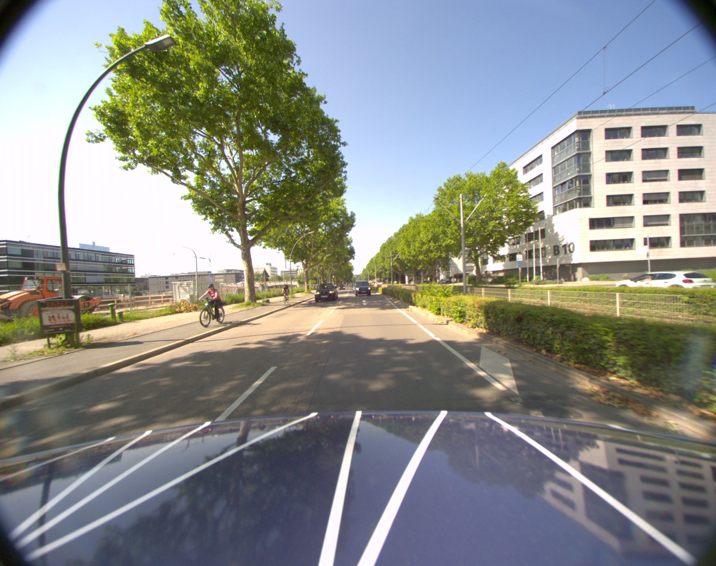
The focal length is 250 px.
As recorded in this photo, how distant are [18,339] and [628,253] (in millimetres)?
59202

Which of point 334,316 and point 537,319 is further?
point 334,316

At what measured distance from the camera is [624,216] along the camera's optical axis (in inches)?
1475

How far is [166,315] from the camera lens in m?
14.5

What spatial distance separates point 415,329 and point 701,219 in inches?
2291

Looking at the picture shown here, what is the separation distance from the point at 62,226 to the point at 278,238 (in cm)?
3343

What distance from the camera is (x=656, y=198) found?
123ft

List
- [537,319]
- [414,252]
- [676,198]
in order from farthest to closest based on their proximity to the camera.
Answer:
[414,252], [676,198], [537,319]

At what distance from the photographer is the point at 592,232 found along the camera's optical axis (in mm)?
37278

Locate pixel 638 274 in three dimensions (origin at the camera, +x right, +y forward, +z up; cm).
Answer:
(4205, 3792, 170)

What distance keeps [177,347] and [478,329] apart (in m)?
8.98

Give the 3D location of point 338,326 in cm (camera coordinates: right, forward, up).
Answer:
(-81, 990, -160)

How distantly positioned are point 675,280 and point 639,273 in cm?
3517

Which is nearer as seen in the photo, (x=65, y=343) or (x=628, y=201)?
(x=65, y=343)

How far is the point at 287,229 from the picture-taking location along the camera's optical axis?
44990 millimetres

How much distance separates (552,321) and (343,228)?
40.7m

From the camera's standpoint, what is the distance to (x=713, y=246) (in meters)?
37.3

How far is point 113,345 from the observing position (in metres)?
7.65

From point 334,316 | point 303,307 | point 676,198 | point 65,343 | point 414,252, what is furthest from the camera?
point 414,252

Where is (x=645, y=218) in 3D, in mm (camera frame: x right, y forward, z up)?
(42717, 37572, 10054)

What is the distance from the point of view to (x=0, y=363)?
6.10 meters

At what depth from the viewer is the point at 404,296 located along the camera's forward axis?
60.2 ft

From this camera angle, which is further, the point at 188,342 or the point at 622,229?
the point at 622,229
